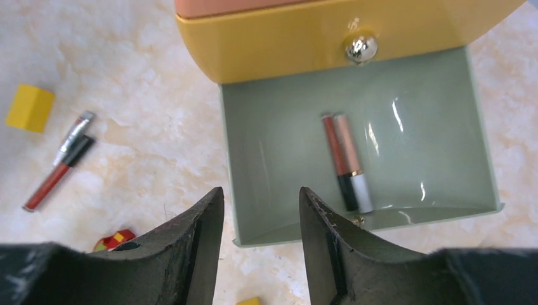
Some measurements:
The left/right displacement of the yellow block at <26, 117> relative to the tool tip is 10.5 inches left.
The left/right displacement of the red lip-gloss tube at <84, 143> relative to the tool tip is 8.2 inches left.
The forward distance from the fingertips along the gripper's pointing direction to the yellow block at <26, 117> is 5.8 inches.
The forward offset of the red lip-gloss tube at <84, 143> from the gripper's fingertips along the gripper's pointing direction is 5.2 inches.
